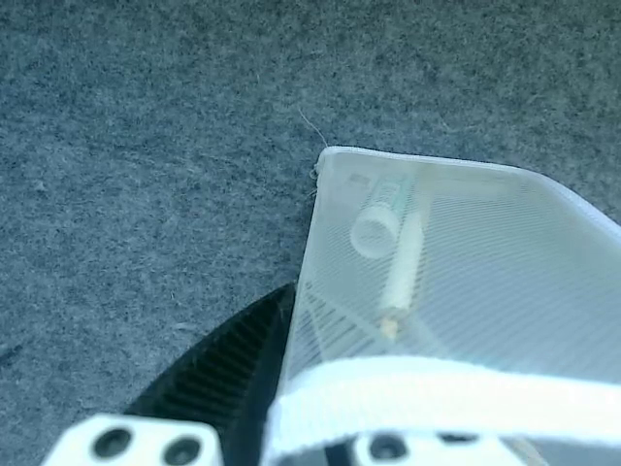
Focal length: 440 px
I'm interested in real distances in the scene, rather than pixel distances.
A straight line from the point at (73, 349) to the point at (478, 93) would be 10.7 inches long.
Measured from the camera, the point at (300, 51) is 9.5 inches away.
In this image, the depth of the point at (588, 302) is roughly 9.0 inches.
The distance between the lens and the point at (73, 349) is 10.0 inches.
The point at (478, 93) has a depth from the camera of 9.5 inches.
